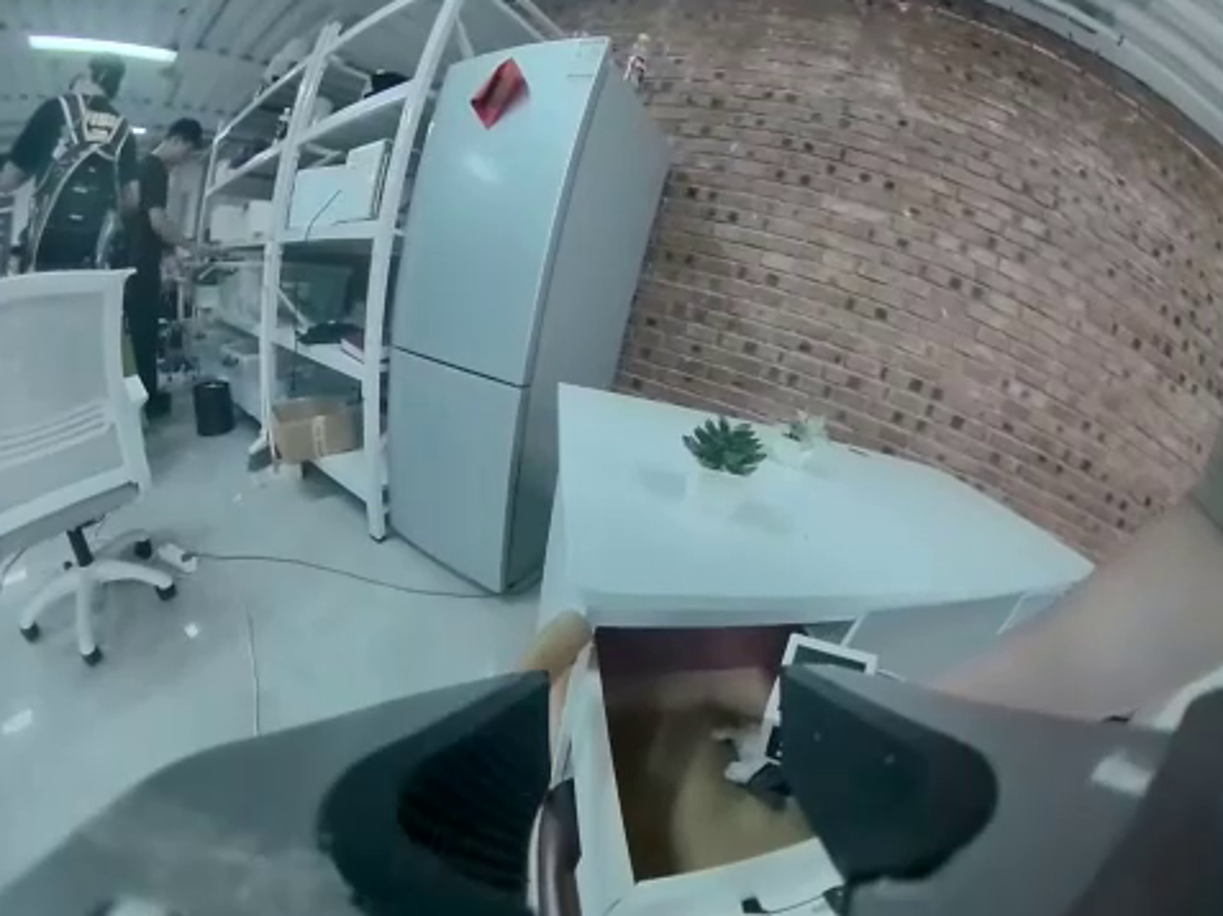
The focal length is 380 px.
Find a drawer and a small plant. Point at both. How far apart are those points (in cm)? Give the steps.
Drawer: pixel (683, 812), depth: about 29.9 cm
Small plant: pixel (721, 447), depth: about 32.7 cm
Gap in the image plane: about 34.7 cm
Depth gap = 32.7 - 29.9 = 2.8 cm
Distance = sqrt(gap in the image plane^2 + depth gap^2) = sqrt(34.7^2 + 2.8^2) = 34.8 cm
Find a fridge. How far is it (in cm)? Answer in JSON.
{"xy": [503, 324], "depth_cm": 82.9}
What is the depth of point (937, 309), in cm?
96.8
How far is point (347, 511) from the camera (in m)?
1.228
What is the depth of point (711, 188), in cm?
109.9
